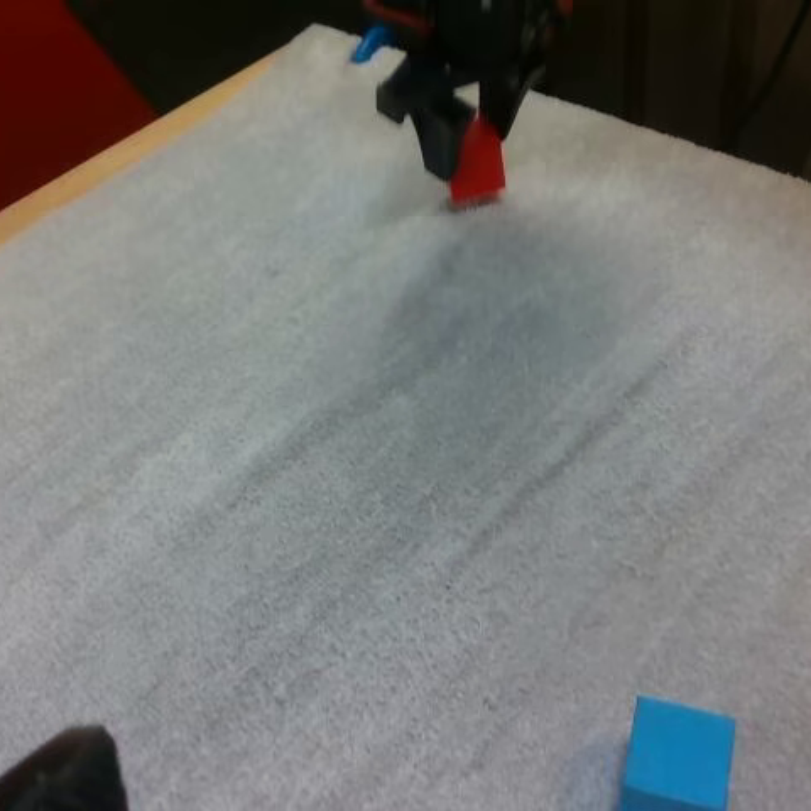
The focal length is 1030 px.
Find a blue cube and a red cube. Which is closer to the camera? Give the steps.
Blue cube: at (678, 754), depth ≈ 38.3 cm
Red cube: at (475, 164), depth ≈ 62.6 cm
Comparison: 38.3 < 62.6
Closer: blue cube
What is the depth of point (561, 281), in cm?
59.4
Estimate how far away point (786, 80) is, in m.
1.445
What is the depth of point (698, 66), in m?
1.489
